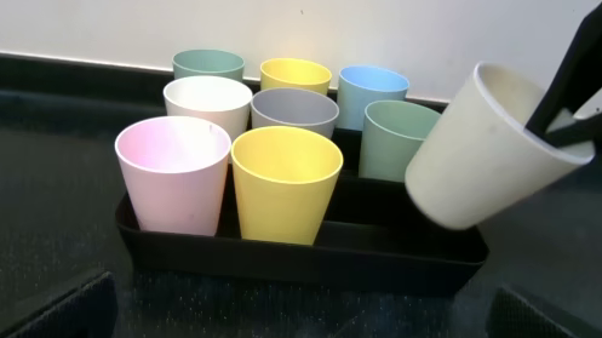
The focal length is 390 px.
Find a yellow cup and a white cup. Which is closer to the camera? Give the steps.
Yellow cup: pixel (286, 159), depth ≈ 29.3 cm
White cup: pixel (482, 162), depth ≈ 21.2 cm
Depths: 21.2 < 29.3
Closer to the camera: white cup
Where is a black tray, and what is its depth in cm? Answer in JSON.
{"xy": [396, 235], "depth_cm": 34.3}
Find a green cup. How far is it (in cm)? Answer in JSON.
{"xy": [400, 120], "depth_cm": 36.3}
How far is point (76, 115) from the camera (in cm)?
46.7
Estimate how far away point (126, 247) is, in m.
0.274
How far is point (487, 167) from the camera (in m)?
0.211
